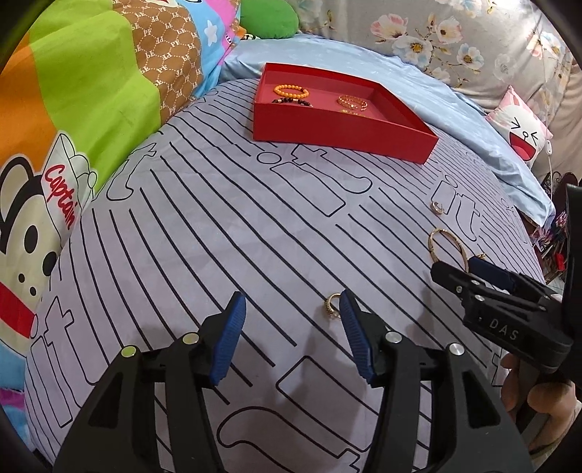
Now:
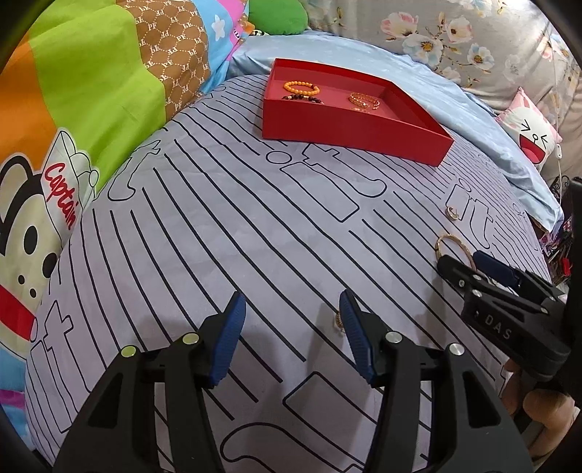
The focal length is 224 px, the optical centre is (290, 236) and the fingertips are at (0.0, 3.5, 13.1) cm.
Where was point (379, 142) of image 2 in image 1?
[366, 142]
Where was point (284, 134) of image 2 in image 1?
[274, 136]
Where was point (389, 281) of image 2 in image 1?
[377, 273]
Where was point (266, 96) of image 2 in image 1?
[256, 100]
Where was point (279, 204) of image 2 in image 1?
[270, 201]
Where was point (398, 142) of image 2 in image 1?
[385, 141]
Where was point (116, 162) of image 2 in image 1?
[113, 164]
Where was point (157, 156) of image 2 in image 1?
[154, 158]
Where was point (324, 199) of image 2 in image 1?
[312, 197]
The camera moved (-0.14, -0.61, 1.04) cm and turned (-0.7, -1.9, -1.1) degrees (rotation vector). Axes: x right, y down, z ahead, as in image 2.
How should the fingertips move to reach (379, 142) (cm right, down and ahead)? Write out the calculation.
Match in image 1: (366, 142)
Lens distortion: too large to triangulate
Depth by eye ≈ 23.0 cm
Right of the camera ≈ 10.3 cm
Down from the camera ≈ -10.9 cm
From the fingertips = (right, down, depth) − fingertips = (10.3, -10.9, 23.0) − (0.0, 3.5, 13.1) = (10.3, -14.4, 9.9) cm
Between the fingers? no
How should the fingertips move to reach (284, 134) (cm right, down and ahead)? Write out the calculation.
Match in image 1: (274, 136)
Lens distortion: small
Corrected for the turn = (274, 136) rotated by (0.7, 1.9, 1.1) degrees = (283, 133)
Shift in x = 283 − 284 = -1 px, too small to triangulate
Depth by eye ≈ 22.6 cm
Right of the camera ≈ -0.6 cm
Down from the camera ≈ -11.0 cm
From the fingertips = (right, down, depth) − fingertips = (-0.6, -11.0, 22.6) − (0.0, 3.5, 13.1) = (-0.6, -14.5, 9.5) cm
Between the fingers? no
